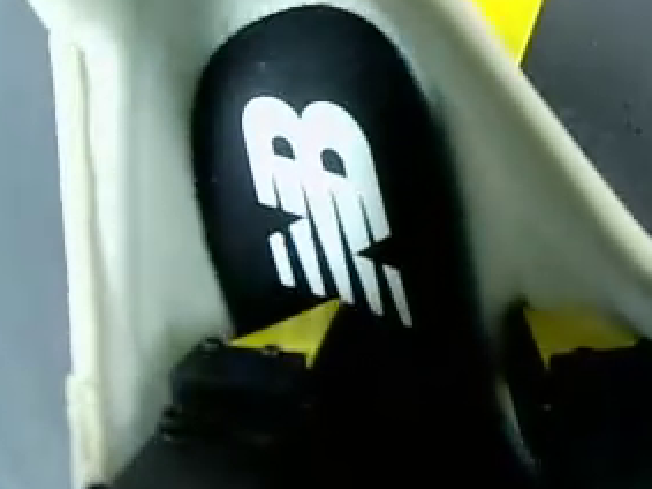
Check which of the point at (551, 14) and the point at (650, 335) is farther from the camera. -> the point at (551, 14)
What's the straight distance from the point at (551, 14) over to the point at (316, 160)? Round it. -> about 0.09 metres
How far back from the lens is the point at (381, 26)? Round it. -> about 0.10 metres
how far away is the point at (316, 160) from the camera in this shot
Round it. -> about 0.11 metres
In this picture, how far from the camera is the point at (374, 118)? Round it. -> about 0.10 metres
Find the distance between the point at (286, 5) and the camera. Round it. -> about 0.10 metres
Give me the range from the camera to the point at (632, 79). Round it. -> about 0.12 metres
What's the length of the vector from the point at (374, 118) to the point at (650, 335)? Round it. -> about 0.07 metres
